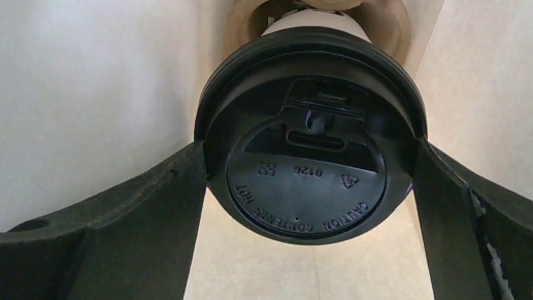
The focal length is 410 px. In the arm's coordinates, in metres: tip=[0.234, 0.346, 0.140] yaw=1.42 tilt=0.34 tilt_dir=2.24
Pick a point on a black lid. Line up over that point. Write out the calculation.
Black lid: pixel (310, 125)
Where the gripper would land: (311, 148)
Gap right in the image ~ -0.002 m
Gap up in the image ~ 0.019 m
Image right, in the arm's axes = (cos(yaw), sin(yaw)) = (cos(1.42), sin(1.42)) = (0.150, 0.989)
Image up, in the arm's axes = (-sin(yaw), cos(yaw)) = (-0.989, 0.150)
Move = gap right * image right + gap up * image up = -0.002 * (0.150, 0.989) + 0.019 * (-0.989, 0.150) = (-0.019, 0.001) m
New position = tip + move = (0.234, 0.346) + (-0.019, 0.001) = (0.215, 0.347) m
Distance to move = sqrt((-0.019)**2 + 0.001**2) = 0.019 m
Lined up before moving (within 0.02 m)? 0.019 < 0.02, so yes
